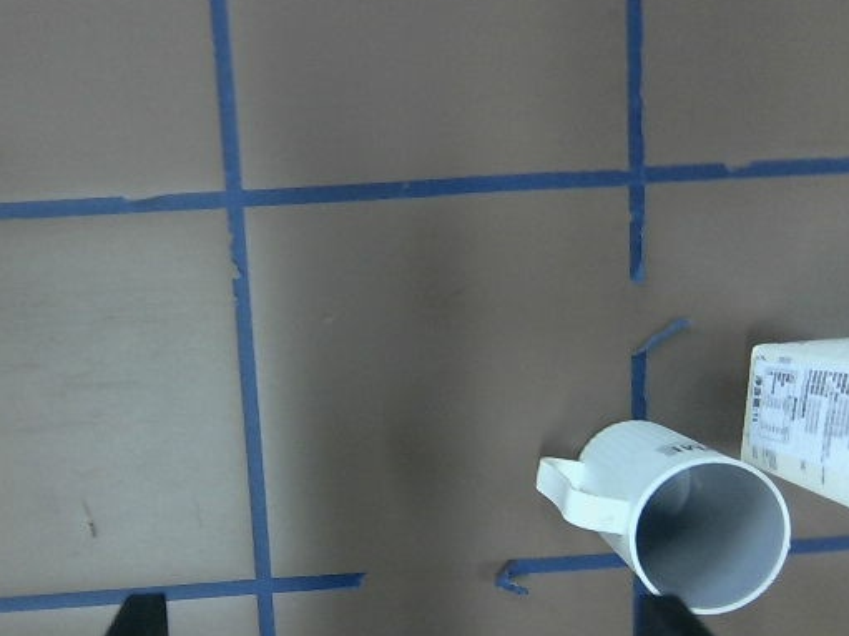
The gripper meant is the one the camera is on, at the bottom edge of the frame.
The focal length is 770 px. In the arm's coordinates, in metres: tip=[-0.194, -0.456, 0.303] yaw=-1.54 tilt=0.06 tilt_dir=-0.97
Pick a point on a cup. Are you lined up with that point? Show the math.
Cup: pixel (691, 517)
Going straight down, the gripper lands at: (335, 391)
Gap right in the picture ≈ 0.214 m
Gap up in the picture ≈ -0.081 m
Picture right, in the arm's axes = (cos(yaw), sin(yaw)) = (cos(-1.54), sin(-1.54)) = (0.031, -1.000)
Picture up, in the arm's axes = (-sin(yaw), cos(yaw)) = (1.000, 0.031)
Move = gap right × picture right + gap up × picture up = 0.214 × (0.031, -1.000) + (-0.081) × (1.000, 0.031) = (-0.074, -0.217) m
Goal = tip + move = (-0.194, -0.456) + (-0.074, -0.217) = (-0.268, -0.673) m
Distance to move = √((-0.074)² + (-0.217)²) = 0.229 m
Lined up (within 0.02 m)? 0.229 ≥ 0.02, so no
